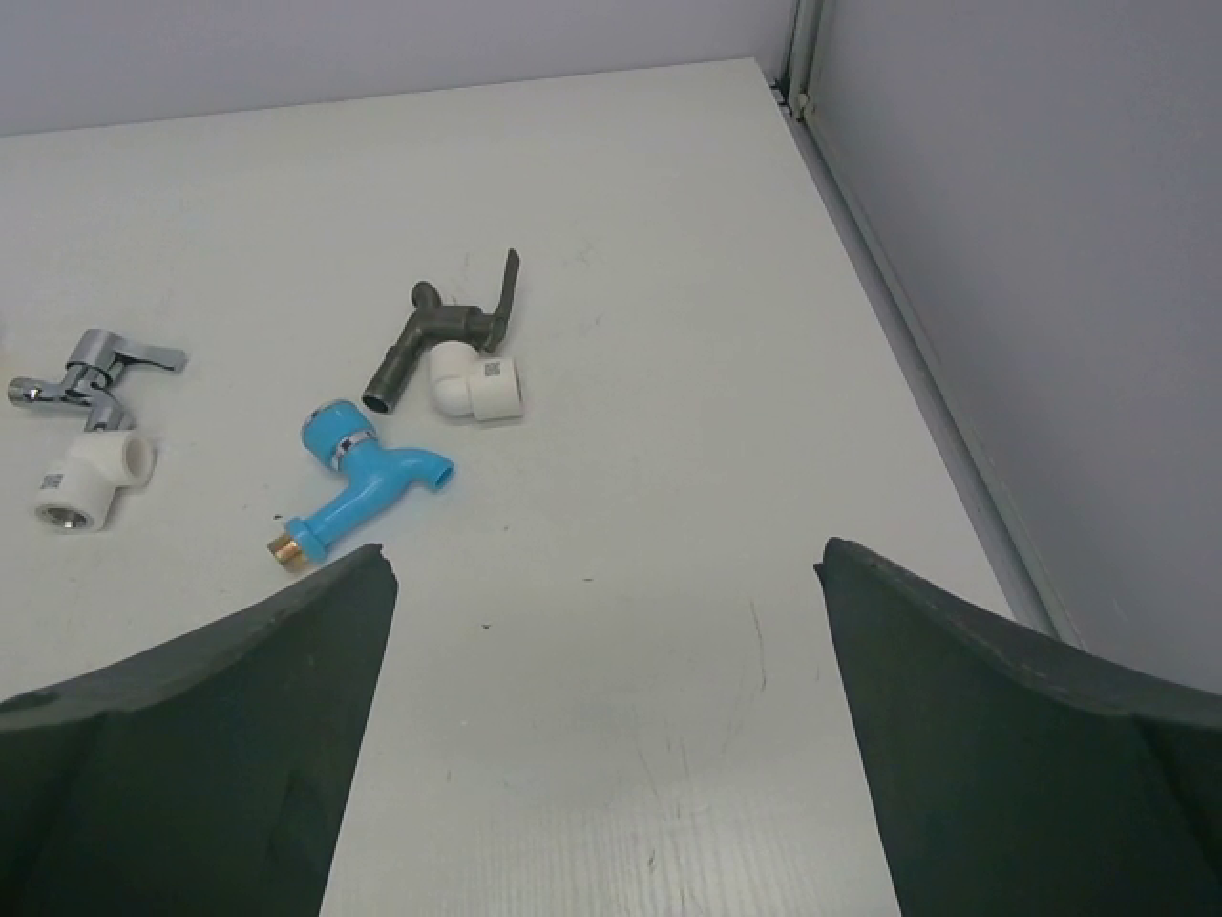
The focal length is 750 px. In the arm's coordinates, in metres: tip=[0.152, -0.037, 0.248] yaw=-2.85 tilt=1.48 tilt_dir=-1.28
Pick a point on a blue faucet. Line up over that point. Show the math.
Blue faucet: at (340, 438)
Going straight down, the gripper lands at: (624, 797)
Offset right in the picture ≈ -0.162 m
Offset up in the picture ≈ 0.187 m
Picture right, in the arm's axes = (cos(yaw), sin(yaw)) = (cos(-2.85), sin(-2.85)) = (-0.958, -0.287)
Picture up, in the arm's axes = (-sin(yaw), cos(yaw)) = (0.287, -0.958)
Move = offset right × picture right + offset up × picture up = -0.162 × (-0.958, -0.287) + 0.187 × (0.287, -0.958) = (0.209, -0.133) m
New position = tip + move = (0.152, -0.037) + (0.209, -0.133) = (0.361, -0.170) m
Length of the move = √(0.209² + (-0.133)²) = 0.248 m
Lined up before moving (within 0.02 m)? 0.248 ≥ 0.02, so no
